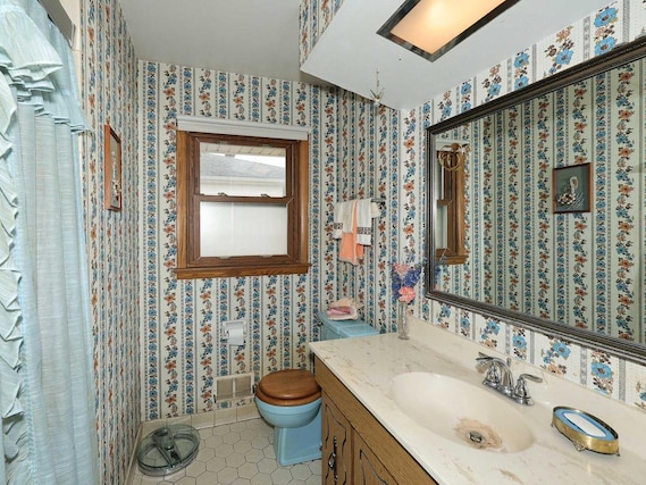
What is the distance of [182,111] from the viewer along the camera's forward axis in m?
2.38

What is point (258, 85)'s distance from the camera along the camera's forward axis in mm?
2543

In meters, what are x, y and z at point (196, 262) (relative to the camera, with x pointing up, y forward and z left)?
(-0.15, 2.42, 0.94)

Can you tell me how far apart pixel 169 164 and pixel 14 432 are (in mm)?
1999

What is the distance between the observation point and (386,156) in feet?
6.45

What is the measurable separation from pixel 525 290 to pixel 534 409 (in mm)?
391

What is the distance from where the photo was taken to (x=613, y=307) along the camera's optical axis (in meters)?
0.92

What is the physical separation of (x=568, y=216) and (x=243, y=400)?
245cm

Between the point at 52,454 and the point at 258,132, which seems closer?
the point at 52,454

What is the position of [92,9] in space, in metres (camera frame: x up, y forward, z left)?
(0.90, 1.26, 0.89)

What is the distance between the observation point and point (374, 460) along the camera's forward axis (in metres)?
1.08

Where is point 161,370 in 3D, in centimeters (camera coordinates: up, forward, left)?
(-93, 236, 117)

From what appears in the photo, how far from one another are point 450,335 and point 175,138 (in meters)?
2.22

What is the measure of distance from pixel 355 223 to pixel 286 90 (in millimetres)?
1284

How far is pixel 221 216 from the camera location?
2.52 metres

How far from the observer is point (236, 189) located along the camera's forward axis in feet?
8.35

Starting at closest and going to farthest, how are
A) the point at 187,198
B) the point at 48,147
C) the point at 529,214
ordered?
1. the point at 48,147
2. the point at 529,214
3. the point at 187,198

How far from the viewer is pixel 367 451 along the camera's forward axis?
1.13 m

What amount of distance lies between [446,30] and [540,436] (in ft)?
4.46

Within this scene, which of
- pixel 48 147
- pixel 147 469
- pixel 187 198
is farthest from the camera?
pixel 187 198

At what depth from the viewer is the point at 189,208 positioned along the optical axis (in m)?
2.41

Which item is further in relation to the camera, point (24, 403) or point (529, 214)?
point (529, 214)

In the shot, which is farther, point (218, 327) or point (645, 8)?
point (218, 327)
